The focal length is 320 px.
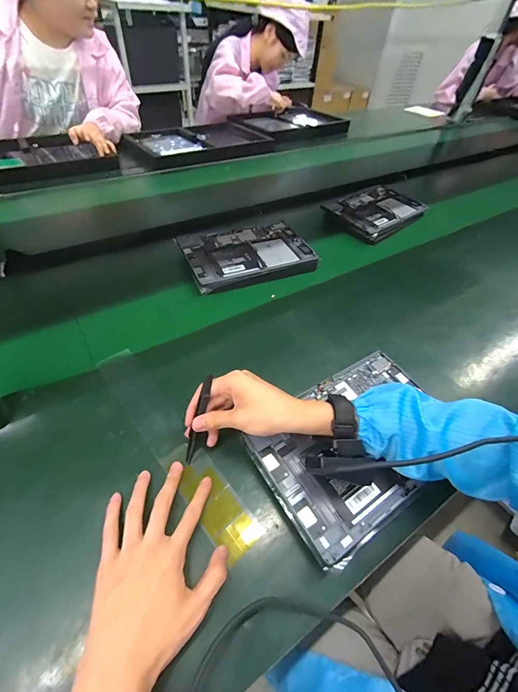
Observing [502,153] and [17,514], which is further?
[502,153]

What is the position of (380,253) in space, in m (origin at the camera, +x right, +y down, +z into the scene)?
(0.283, -0.215, 0.733)

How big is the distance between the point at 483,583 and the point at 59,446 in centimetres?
61.6

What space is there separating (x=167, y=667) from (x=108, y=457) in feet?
0.684

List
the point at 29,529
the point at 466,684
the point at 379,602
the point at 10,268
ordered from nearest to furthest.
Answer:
the point at 29,529, the point at 466,684, the point at 379,602, the point at 10,268

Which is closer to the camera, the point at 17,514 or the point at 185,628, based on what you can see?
the point at 185,628

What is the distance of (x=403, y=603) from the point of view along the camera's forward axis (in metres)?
0.462

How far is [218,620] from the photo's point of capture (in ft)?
0.958

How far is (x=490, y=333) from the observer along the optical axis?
23.03 inches

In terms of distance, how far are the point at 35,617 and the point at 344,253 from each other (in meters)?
0.787

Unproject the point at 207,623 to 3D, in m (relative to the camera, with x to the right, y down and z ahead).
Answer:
(-0.047, 0.254, 0.288)

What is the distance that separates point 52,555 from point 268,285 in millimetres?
499

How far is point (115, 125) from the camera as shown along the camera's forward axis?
100.9 cm

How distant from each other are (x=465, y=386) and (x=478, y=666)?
354 mm

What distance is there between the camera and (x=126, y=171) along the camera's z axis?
1.078m

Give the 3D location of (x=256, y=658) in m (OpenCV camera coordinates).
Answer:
(-0.003, 0.274, 0.277)

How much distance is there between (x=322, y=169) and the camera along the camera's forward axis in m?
1.313

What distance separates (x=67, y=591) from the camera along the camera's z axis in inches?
11.83

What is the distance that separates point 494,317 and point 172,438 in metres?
0.636

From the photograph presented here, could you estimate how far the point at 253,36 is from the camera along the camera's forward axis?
50.15 inches

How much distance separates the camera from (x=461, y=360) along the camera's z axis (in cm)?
54.2

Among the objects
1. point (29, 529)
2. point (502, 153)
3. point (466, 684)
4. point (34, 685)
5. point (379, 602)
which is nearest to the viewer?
point (34, 685)
